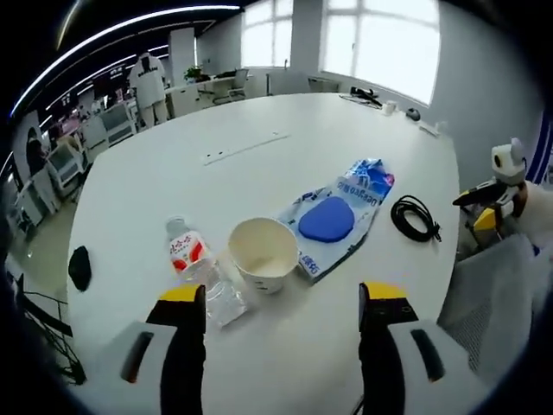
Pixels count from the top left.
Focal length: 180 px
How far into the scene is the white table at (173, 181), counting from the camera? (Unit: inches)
Approximately 14.5 inches.
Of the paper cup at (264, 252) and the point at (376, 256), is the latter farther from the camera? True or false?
true
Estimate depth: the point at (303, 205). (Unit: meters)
Depth: 0.320 meters.
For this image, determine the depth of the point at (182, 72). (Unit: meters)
I'd say 3.572 meters.
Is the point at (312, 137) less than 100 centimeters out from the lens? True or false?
true
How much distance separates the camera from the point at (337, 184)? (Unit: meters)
Roughly 0.360 meters.
